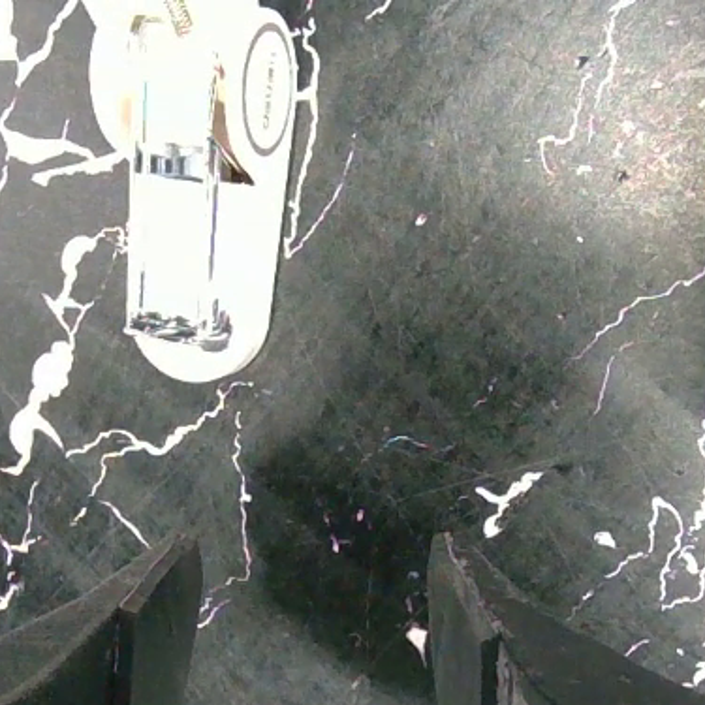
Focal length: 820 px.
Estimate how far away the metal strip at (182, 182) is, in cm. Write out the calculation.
True size ≈ 4.8 cm
Opposite edges: (179, 342), (186, 51)
Apparent size = √((186 − 179)² + (342 − 51)²) = 291 px
Distance from the camera = focal length × true size / apparent size = 820 × 4.8 / 291 = 13.5 cm
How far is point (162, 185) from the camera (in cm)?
14.1
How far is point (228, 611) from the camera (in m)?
0.179
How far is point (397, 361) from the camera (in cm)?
15.5
